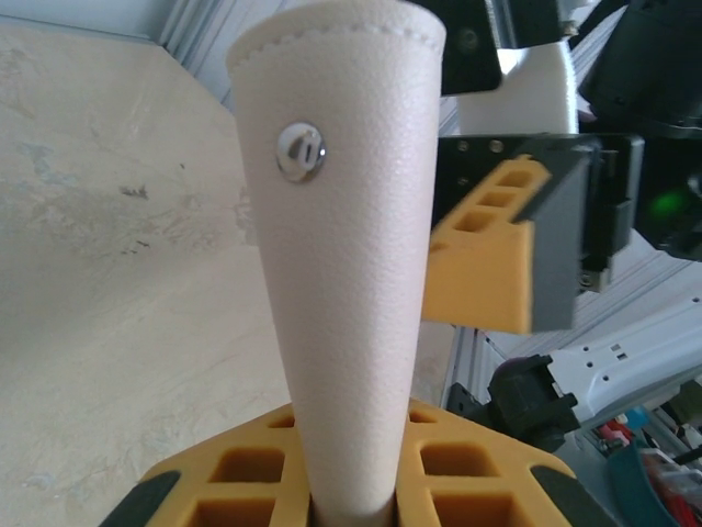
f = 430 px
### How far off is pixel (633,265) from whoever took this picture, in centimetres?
I'd say 67.0 cm.

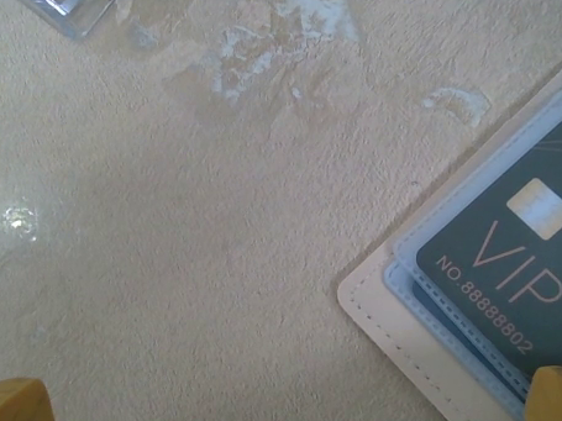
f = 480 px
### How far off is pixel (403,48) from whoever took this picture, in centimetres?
I'd say 12.3 cm.

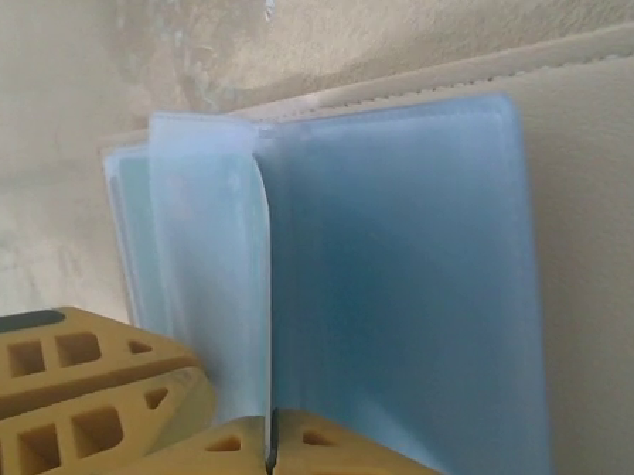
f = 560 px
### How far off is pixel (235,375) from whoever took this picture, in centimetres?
I'd say 13.6 cm.

